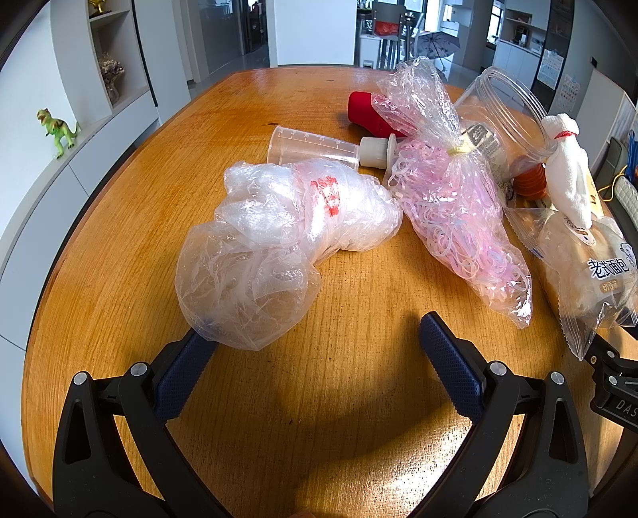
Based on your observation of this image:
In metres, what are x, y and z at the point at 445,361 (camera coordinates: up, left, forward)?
(-0.040, -0.048, 0.079)

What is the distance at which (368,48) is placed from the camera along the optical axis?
1.753m

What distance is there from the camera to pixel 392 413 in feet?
0.279

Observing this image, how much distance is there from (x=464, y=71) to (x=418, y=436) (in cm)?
473.7

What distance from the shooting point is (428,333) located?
9.5 cm

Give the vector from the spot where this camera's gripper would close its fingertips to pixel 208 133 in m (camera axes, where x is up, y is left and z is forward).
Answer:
(0.165, 0.116, 0.087)

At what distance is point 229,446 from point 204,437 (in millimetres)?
12

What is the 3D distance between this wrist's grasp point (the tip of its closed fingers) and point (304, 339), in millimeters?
27

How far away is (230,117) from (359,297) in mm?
251

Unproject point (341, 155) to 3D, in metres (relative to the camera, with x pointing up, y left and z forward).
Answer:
(0.067, -0.015, 0.154)

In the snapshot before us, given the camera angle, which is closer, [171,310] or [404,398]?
[404,398]

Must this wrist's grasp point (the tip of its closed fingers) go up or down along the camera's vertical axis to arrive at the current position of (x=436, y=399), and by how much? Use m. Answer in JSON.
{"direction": "down", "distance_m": 0.028}

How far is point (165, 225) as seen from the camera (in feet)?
0.470

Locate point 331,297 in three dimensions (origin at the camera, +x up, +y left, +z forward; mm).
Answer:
(-19, -6, 116)

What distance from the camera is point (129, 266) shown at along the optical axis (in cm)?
12.5

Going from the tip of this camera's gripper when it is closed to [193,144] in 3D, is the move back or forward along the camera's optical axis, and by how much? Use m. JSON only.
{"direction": "forward", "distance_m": 0.075}

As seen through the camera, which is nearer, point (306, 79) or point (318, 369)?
point (318, 369)

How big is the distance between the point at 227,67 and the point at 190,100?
60.89 inches

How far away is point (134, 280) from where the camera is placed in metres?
0.119

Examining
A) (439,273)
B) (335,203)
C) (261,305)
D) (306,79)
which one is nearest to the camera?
(261,305)

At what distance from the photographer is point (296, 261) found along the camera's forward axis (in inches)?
3.30

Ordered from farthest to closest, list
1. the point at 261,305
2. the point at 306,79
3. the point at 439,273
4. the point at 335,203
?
the point at 306,79 → the point at 439,273 → the point at 335,203 → the point at 261,305

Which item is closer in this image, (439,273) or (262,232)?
(262,232)

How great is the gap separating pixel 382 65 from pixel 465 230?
291.7 cm

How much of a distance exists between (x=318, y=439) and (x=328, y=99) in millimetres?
325

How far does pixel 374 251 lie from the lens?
0.431 feet

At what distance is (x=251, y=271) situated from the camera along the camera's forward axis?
81 millimetres
